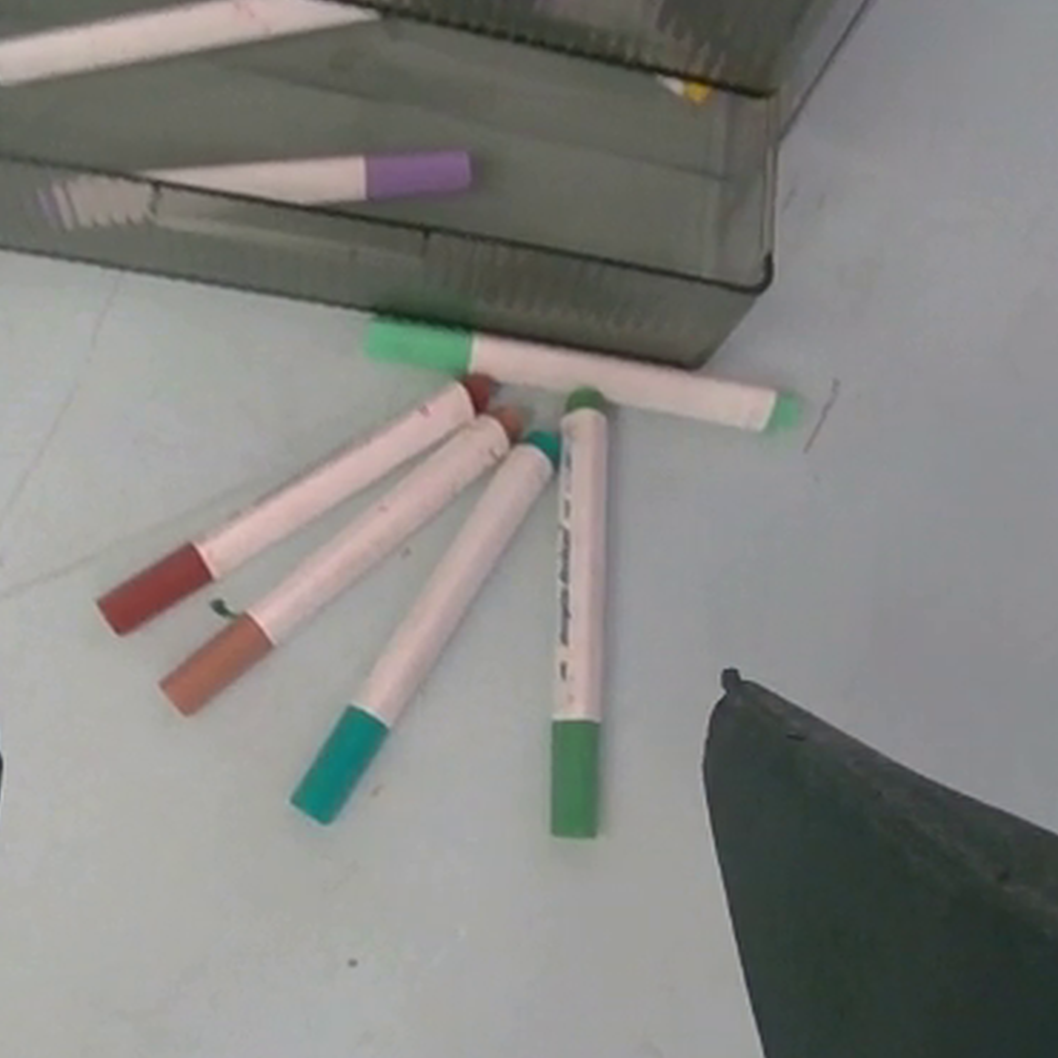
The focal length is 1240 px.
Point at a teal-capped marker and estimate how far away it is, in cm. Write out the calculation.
Pixel: (464, 564)
Edges: (308, 815), (547, 435)
Apparent span = √((547 - 308)² + (815 - 435)²) = 449 px
Physical span ≈ 12.2 cm
Depth = focal length · physical span / apparent span = 1240 · 12.2 / 449 = 33.7 cm
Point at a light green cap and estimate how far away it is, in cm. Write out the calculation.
Pixel: (430, 347)
Edges: (367, 334), (471, 355)
Apparent span = √((471 - 367)² + (355 - 334)²) = 106 px
Physical span ≈ 3.0 cm
Depth = focal length · physical span / apparent span = 1240 · 3.0 / 106 = 35.1 cm
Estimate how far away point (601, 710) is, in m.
0.332
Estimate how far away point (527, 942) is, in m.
0.317
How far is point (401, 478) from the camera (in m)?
0.346
